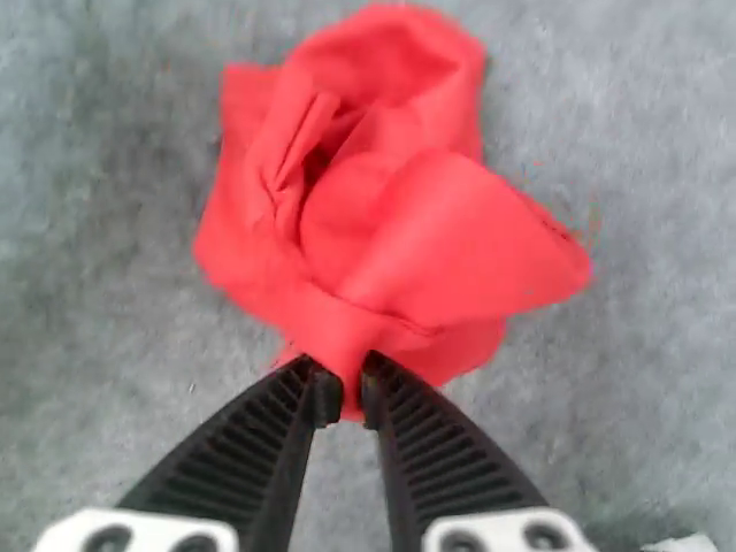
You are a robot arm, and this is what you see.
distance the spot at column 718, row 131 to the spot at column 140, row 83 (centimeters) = 28.3
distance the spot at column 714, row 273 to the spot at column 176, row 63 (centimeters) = 29.2
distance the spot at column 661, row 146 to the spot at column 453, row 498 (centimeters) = 24.8
